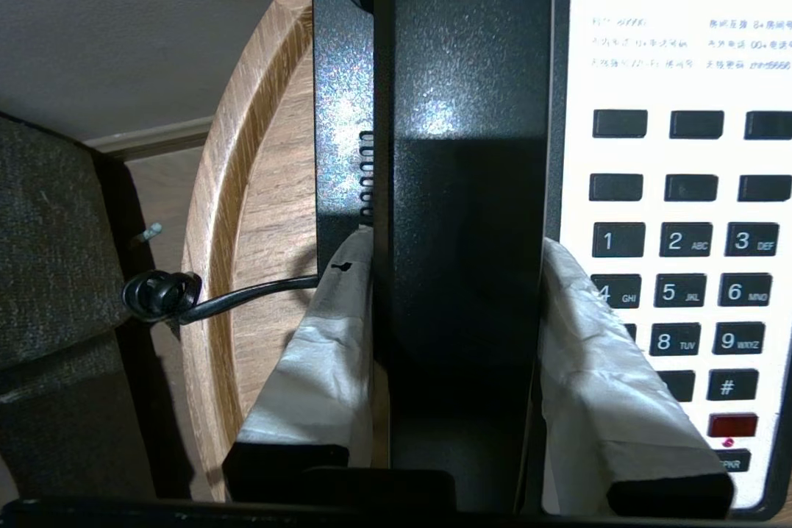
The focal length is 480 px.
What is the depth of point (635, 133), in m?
0.13
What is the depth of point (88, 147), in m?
0.67
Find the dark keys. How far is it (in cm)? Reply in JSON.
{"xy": [678, 293], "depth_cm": 13.9}
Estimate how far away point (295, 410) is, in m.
0.08
